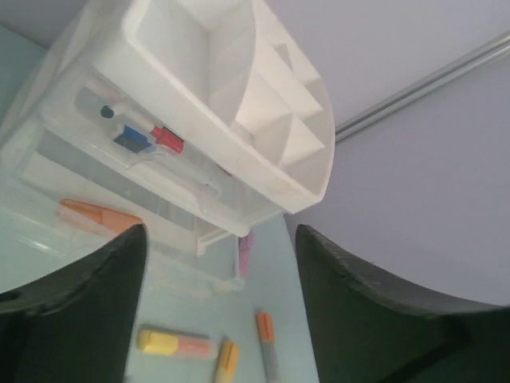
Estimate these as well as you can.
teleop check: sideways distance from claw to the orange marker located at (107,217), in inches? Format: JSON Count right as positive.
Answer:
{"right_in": -4.0}
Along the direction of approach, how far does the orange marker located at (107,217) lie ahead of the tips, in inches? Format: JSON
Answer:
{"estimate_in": 3.8}
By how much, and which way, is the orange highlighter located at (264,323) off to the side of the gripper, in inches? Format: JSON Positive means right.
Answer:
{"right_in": 2.5}
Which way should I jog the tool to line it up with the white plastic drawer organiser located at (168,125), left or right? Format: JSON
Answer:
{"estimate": "left"}
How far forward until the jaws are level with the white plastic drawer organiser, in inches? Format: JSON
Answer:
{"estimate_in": 4.3}
